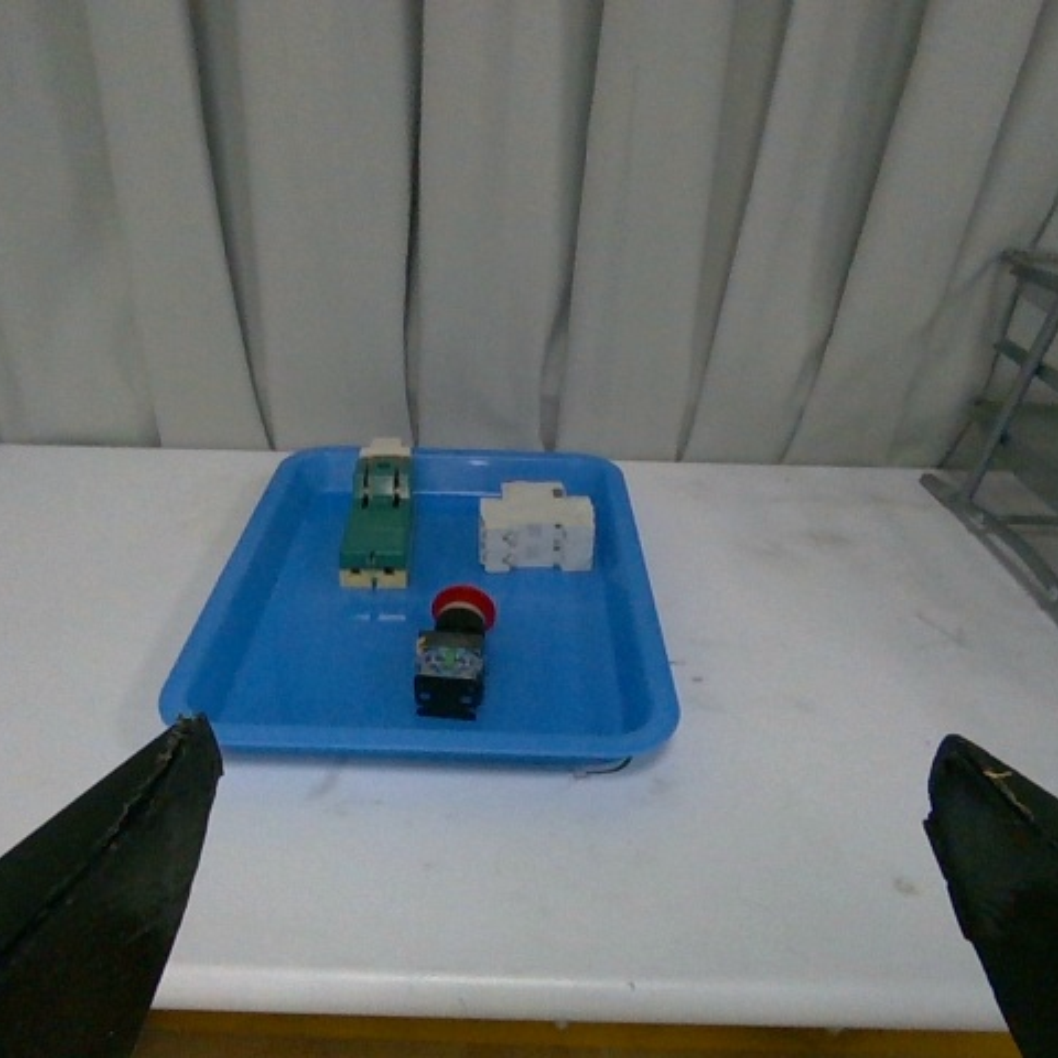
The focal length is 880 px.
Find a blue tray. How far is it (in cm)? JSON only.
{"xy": [296, 662], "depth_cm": 51.2}
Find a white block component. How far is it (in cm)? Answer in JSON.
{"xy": [532, 523], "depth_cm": 58.6}
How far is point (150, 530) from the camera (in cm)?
64.1
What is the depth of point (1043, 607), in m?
0.574
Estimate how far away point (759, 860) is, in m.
0.401
